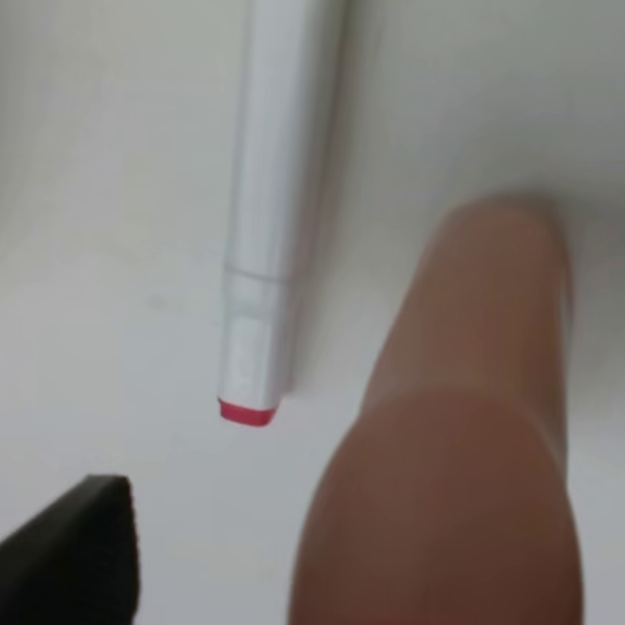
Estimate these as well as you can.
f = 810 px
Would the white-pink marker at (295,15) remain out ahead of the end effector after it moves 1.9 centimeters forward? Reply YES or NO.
YES
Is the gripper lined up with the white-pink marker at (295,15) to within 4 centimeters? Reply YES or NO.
NO
